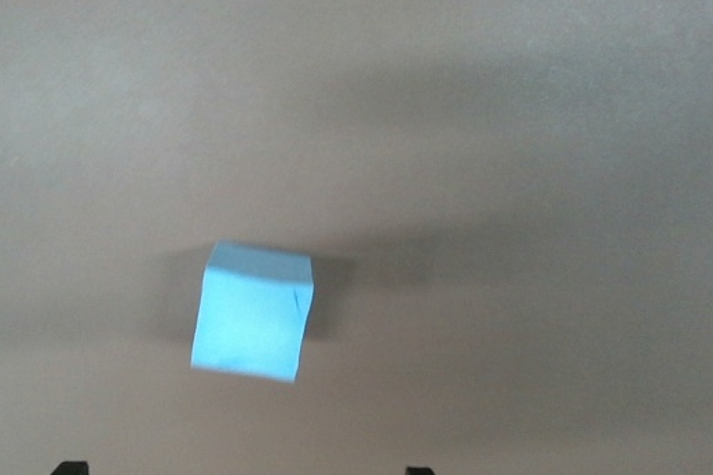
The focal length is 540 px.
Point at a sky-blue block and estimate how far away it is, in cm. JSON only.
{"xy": [256, 296], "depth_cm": 29.7}
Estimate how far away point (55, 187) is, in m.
0.331
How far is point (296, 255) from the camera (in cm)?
34.3
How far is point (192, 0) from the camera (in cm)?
29.3
